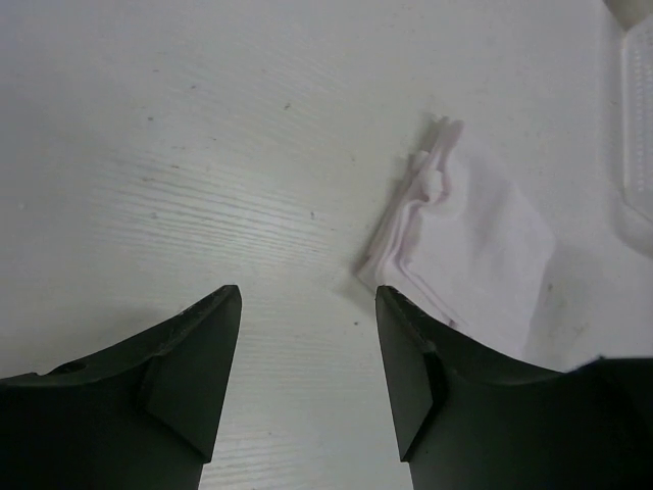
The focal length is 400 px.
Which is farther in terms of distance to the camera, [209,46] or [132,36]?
[209,46]

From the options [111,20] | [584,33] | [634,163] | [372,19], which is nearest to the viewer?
[111,20]

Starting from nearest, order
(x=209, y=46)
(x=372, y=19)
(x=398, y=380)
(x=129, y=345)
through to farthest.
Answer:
(x=129, y=345) < (x=398, y=380) < (x=209, y=46) < (x=372, y=19)

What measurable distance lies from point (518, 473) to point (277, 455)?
0.611 ft

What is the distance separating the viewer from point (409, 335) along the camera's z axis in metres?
0.096

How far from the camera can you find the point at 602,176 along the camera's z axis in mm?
511

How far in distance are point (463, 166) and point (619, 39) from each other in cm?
49.8

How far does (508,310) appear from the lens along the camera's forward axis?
35.4 centimetres

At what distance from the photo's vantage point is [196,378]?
10.2cm

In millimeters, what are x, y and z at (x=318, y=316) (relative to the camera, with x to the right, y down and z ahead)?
(0, 39, 234)

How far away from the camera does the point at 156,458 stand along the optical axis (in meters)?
0.078

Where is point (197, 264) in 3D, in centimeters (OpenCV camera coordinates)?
(-5.9, 0.7, 19.4)

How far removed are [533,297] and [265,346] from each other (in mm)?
284

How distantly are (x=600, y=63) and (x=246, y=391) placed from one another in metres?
0.623

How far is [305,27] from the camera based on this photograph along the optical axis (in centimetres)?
24.1

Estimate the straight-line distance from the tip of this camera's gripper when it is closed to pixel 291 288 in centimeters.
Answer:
7.6

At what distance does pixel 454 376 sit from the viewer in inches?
2.60

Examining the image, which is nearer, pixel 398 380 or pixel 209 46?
pixel 398 380

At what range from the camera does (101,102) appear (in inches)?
6.83

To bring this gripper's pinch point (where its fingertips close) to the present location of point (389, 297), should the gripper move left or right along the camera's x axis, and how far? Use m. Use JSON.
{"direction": "right", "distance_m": 0.027}

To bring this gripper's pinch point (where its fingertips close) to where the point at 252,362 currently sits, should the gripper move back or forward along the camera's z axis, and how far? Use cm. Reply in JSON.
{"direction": "forward", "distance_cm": 5.8}

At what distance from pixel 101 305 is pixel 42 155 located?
0.066 m

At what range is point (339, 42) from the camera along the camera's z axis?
0.257m

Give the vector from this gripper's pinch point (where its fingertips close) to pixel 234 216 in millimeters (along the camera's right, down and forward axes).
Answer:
(-39, -34, 57)

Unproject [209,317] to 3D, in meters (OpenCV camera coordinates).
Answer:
(-0.032, 0.019, 0.115)

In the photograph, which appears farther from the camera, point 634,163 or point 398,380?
point 634,163

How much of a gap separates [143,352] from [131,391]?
0.056ft
